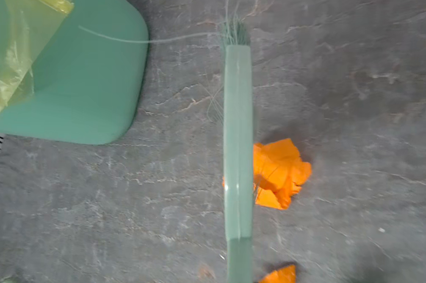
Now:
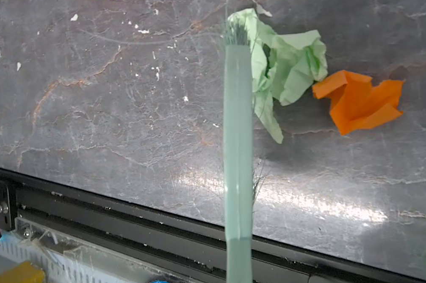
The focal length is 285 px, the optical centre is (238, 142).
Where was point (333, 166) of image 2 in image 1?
out of view
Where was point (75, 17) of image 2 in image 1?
out of view
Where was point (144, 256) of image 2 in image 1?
out of view
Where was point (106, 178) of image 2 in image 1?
out of view
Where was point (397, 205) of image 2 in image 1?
out of view
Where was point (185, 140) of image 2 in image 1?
out of view
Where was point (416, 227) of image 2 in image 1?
out of view
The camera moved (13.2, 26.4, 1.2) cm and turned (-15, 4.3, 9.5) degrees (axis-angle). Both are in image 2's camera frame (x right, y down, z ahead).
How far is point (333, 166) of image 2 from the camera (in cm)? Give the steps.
In image 1: out of view, so can't triangulate
Depth ≈ 23.1 cm
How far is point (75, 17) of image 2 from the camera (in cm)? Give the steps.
In image 1: out of view, so can't triangulate
Depth ≈ 31.8 cm
